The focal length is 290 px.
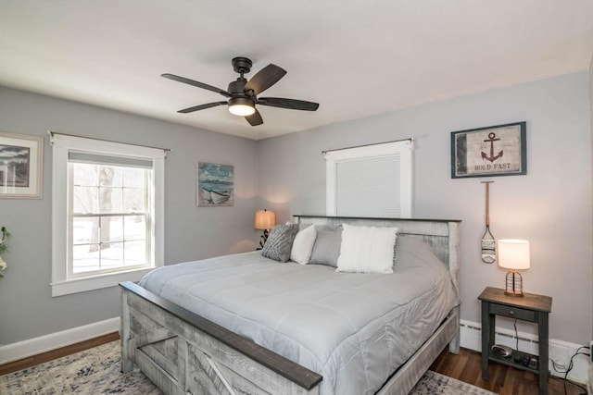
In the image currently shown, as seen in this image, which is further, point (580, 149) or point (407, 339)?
point (580, 149)

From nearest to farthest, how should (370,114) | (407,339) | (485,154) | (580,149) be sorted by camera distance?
(407,339)
(580,149)
(485,154)
(370,114)

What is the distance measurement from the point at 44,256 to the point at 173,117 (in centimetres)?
201

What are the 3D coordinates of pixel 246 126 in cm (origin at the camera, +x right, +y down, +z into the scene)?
(-71, -100, 414)

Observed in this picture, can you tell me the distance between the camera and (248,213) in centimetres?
486

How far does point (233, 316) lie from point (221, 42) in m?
1.75

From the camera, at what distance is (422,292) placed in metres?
2.14

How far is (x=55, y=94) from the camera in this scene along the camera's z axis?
9.53 ft

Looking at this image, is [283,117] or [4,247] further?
[283,117]

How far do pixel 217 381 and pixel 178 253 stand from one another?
2695mm

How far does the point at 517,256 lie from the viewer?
237 centimetres

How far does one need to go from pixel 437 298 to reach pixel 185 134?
11.7 ft

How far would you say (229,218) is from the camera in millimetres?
4566

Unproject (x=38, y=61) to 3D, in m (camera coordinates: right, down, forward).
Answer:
(-1.97, -1.04, 2.25)

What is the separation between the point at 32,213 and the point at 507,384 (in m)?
4.42

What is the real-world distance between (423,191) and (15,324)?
4207 millimetres

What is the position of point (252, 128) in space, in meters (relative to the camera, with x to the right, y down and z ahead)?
(-0.64, -1.00, 4.25)

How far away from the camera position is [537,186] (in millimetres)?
2576

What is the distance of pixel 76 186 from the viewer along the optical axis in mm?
3191

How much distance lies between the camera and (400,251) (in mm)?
2746

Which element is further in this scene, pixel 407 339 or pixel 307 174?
pixel 307 174

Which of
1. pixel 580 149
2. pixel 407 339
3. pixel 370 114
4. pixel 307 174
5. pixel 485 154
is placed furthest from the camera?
pixel 307 174

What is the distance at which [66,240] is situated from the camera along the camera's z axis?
304cm
